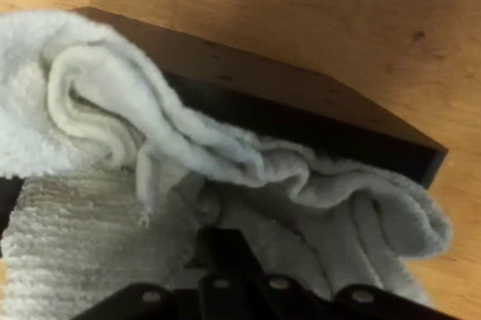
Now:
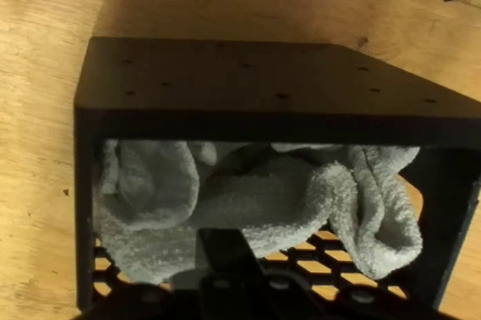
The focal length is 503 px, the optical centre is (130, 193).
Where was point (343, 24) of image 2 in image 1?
[396, 16]
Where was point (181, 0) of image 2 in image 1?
out of view
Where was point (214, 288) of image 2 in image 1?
on the gripper
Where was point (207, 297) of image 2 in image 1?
on the gripper
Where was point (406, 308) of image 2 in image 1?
on the gripper
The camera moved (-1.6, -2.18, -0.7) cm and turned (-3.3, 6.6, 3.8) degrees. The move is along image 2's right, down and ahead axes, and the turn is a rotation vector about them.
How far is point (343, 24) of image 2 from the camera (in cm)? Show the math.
Same point in image 1: (396, 16)
Lens distortion: small
Without the rotation = (396, 16) rotated by (3.3, -6.6, -3.8) degrees = (318, -22)
Disparity in y = -22 - 24 = -46 px
Pixels from centre = -22 - 193 = -215 px
Depth = (focal length * move down - pixels from centre * move ahead) / disparity = (503 * (-2.18) - (-215) * (-0.7)) / (-46) = (-1096.54 - 150.5) / (-46) = -1247.04 / (-46) = 27.1 cm
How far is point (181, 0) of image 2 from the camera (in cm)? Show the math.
Same point in image 1: out of view, so can't triangulate
Estimated depth ≈ 26.3 cm
